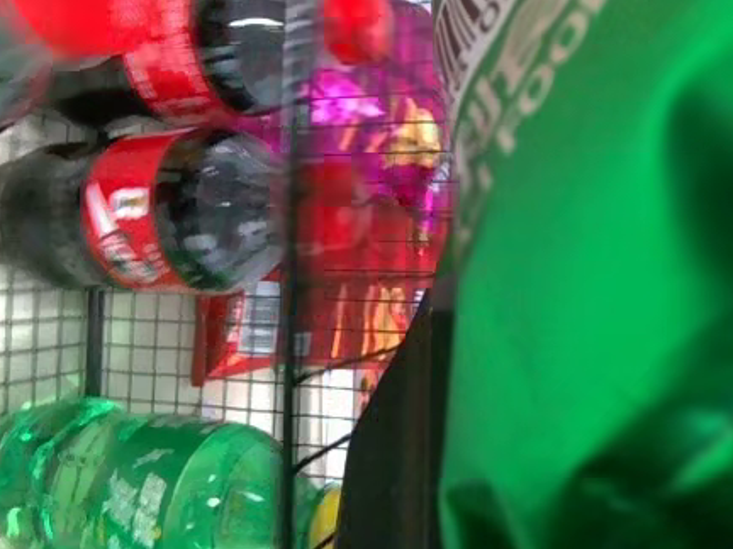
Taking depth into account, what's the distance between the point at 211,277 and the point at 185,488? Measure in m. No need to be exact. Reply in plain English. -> A straight line from the point at 211,277 to the point at 185,488 would be 0.07m long.
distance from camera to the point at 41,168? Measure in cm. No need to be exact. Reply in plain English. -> The camera is separated from the point at 41,168 by 26cm.
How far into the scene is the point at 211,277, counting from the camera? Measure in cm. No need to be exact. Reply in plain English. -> The point at 211,277 lies at roughly 24cm from the camera.
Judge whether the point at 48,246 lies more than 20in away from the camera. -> No
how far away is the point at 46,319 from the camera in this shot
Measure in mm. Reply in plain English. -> The range from the camera to the point at 46,319 is 314mm.
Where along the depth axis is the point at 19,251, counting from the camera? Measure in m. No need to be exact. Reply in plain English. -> The range from the camera to the point at 19,251 is 0.28m.
